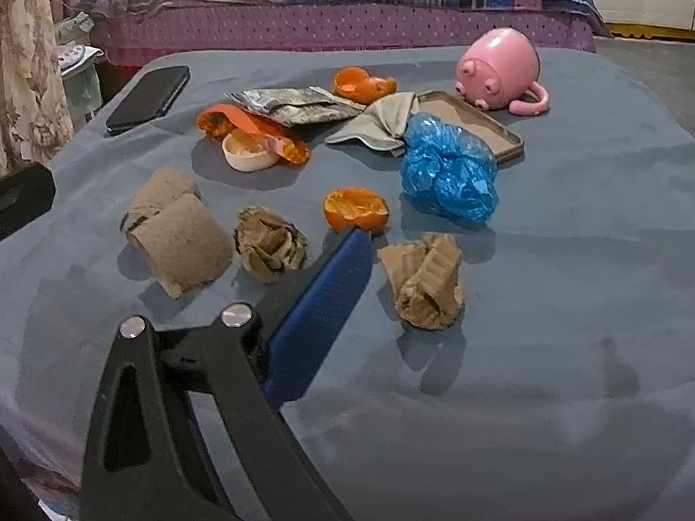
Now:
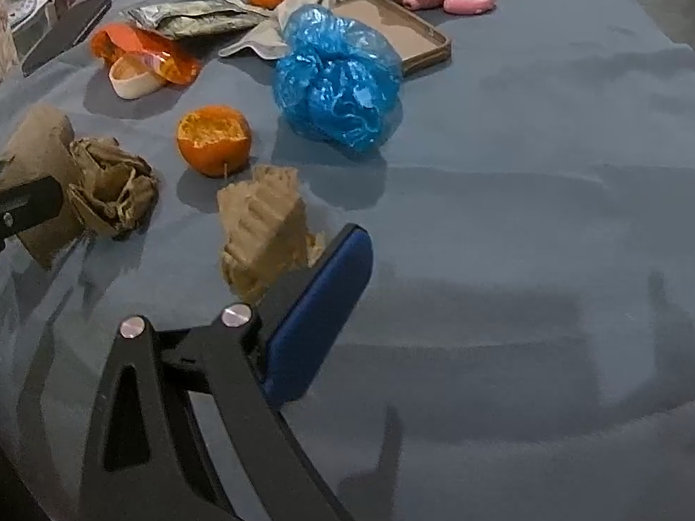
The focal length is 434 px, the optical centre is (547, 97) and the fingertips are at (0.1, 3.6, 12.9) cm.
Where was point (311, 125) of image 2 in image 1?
[435, 204]
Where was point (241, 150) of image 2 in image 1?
[383, 221]
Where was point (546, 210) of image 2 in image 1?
[607, 262]
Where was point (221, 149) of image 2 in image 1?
[369, 220]
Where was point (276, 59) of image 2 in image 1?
[386, 151]
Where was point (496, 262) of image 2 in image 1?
[577, 296]
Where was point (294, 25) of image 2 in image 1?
[416, 130]
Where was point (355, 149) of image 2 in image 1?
[475, 222]
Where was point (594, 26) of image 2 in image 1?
[626, 126]
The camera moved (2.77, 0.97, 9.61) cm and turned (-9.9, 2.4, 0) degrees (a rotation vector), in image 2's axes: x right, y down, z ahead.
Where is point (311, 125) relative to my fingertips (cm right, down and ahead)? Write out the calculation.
In image 1: (435, 204)
Lens distortion: too large to triangulate
Estimated depth ≈ 18.8 cm
Right of the camera ≈ -11.5 cm
Down from the camera ≈ 1.3 cm
Offset = (right, down, depth) - fingertips = (-11.5, 1.3, 18.8) - (0.1, 3.6, 12.9) = (-11.6, -2.3, 5.9) cm
Between the fingers? no
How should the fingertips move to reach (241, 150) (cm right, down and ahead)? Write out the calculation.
In image 1: (383, 221)
Lens distortion: too large to triangulate
Estimated depth ≈ 16.6 cm
Right of the camera ≈ -14.4 cm
Down from the camera ≈ 2.5 cm
Offset = (right, down, depth) - fingertips = (-14.4, 2.5, 16.6) - (0.1, 3.6, 12.9) = (-14.5, -1.1, 3.7) cm
Between the fingers? no
